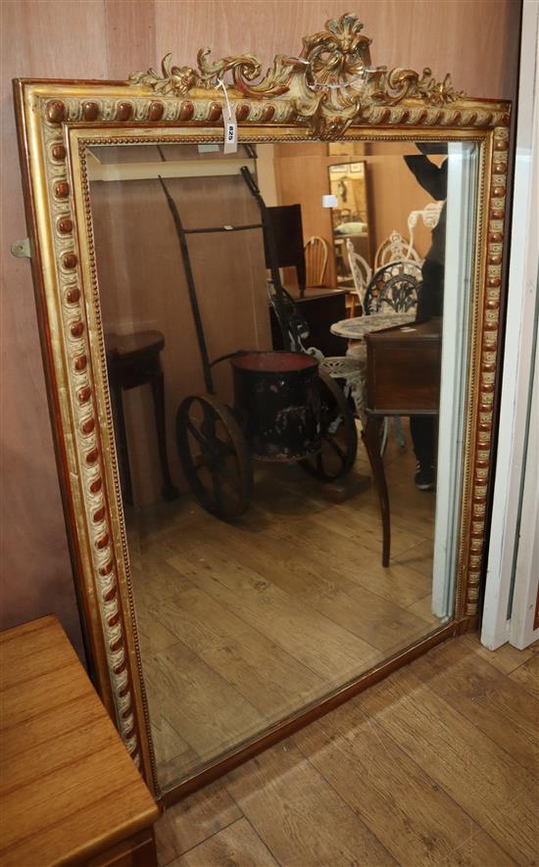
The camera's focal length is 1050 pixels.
how far the mirror glass at column 279, row 415 from the spot at pixel column 36, row 736
[feet] Leave out the unit.
2.7
Compute the depth of the spot at pixel column 36, row 736 in camera coordinates. [feet] Leave out the unit.
5.5
At what distance from the camera does the mirror glass at column 279, row 415 appear (feet)? Leave out the unit.
7.1
Which has the larger distance to the camera, the spot at pixel column 110, row 272 or the spot at pixel column 375, row 228?
spot at pixel column 375, row 228
How far is the spot at pixel column 29, row 480 from me, looking through this camera (feet)? Leave out the unit.
6.1
